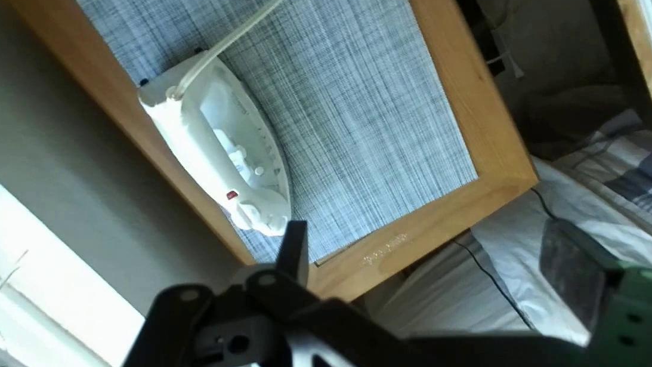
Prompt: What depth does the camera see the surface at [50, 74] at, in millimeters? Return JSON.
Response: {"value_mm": 523}

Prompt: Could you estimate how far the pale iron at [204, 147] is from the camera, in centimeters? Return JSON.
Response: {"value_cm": 42.2}

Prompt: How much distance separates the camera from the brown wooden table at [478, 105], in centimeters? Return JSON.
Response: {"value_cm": 57.4}

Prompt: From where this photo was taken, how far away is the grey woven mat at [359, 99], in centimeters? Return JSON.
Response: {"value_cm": 55.3}

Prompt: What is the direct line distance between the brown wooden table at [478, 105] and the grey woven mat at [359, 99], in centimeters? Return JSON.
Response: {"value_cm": 16.2}

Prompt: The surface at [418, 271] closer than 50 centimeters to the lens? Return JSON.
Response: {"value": false}

